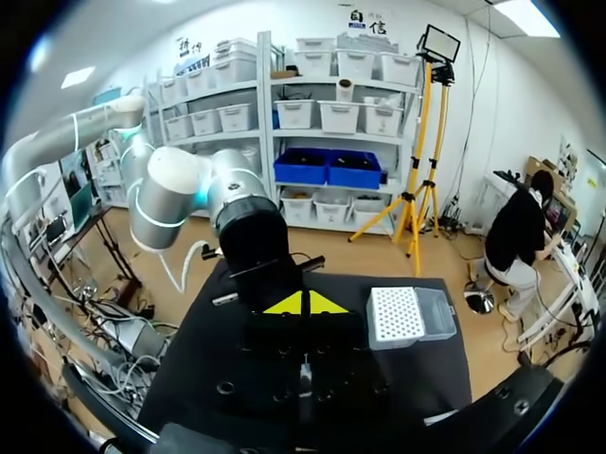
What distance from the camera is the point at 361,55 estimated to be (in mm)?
1007

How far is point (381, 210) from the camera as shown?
186.6 centimetres

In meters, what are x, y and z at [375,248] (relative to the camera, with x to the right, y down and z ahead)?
(0.620, 0.246, 1.734)

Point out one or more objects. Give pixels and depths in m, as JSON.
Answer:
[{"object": "tip box", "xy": [411, 314], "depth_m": 0.338}]

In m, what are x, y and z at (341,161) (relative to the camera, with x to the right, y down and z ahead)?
(0.305, -0.536, 1.716)

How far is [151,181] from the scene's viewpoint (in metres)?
0.210

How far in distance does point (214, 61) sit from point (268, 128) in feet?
2.728

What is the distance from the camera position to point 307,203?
1758 millimetres

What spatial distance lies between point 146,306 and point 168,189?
1580mm

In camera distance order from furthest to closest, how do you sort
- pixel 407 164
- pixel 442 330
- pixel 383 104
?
pixel 407 164 > pixel 383 104 > pixel 442 330

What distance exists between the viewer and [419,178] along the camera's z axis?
185.6cm

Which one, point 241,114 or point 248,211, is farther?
point 241,114

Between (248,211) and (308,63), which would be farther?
(308,63)

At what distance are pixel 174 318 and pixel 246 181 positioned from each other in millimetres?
1407

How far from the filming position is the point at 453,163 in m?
1.698

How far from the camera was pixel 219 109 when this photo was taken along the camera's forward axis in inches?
53.20

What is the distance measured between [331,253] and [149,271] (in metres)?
1.746

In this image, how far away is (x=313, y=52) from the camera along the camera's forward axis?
1088mm
